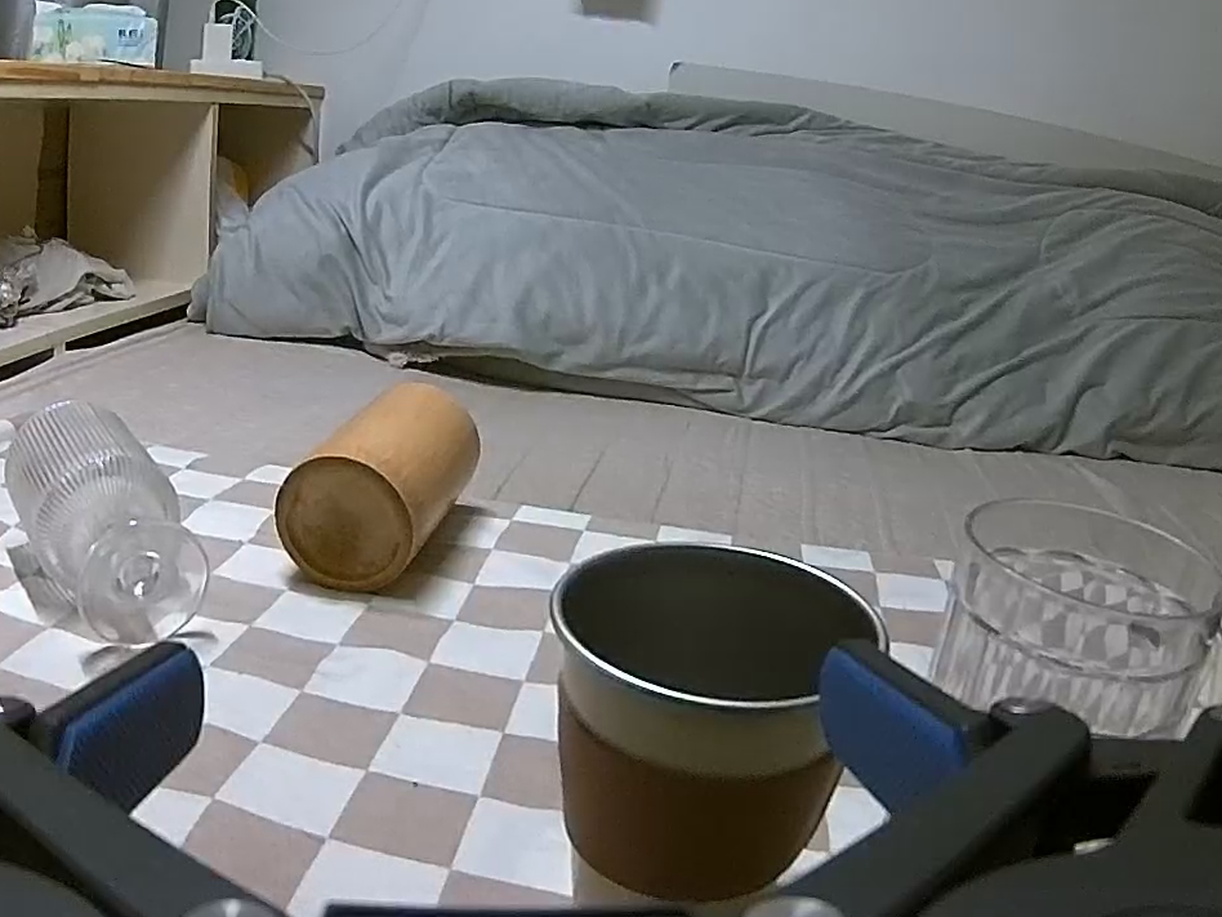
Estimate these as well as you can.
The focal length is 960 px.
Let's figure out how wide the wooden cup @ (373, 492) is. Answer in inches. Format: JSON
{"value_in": 2.6}
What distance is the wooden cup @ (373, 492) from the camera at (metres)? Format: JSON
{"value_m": 0.436}
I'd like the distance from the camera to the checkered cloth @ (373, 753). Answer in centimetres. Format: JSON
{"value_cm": 33.2}
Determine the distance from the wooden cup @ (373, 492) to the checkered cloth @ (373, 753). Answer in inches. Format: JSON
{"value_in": 5.4}
